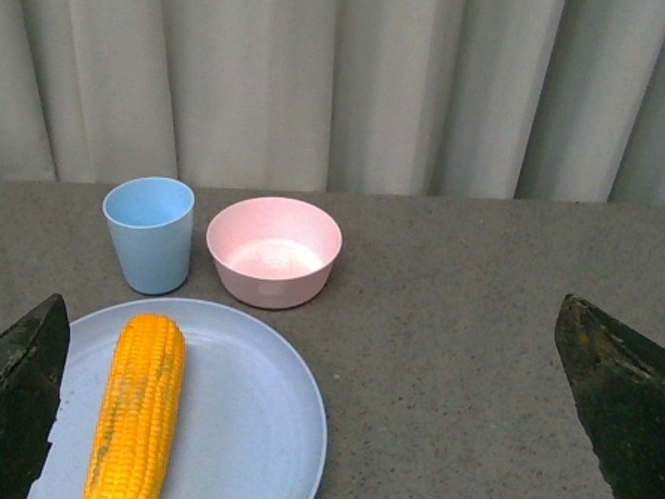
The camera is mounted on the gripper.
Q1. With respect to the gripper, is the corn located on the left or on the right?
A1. Left.

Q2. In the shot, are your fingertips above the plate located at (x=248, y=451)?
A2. Yes.

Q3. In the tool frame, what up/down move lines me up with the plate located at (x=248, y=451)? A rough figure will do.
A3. Shift 11 in down.

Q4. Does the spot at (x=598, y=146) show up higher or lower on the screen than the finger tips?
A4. The spot at (x=598, y=146) is higher in the photo.

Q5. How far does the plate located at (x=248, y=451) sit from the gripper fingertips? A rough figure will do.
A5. Around 13 in to the plate.

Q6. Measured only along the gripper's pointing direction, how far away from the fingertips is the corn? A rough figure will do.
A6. The corn is 7 in ahead.

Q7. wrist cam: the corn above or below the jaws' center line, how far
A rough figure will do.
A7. The corn is 9 in down.

